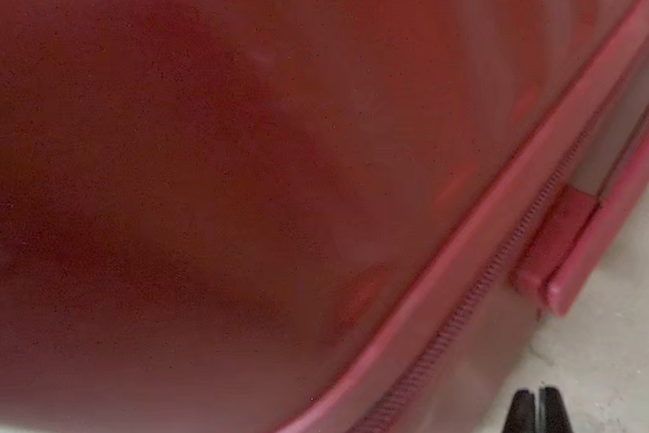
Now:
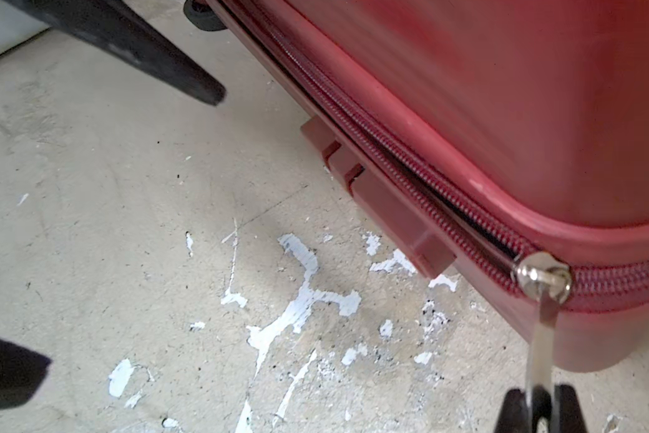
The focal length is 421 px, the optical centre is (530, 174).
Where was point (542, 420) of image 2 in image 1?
on the gripper
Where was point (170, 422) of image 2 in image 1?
out of view
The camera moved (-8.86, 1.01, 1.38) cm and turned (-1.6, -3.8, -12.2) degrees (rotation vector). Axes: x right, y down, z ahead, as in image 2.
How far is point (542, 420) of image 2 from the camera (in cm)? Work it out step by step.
In image 1: it moves with the camera, so can't triangulate
Depth ≈ 8.7 cm
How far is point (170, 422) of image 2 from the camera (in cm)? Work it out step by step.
In image 1: out of view, so can't triangulate
Depth ≈ 20.9 cm
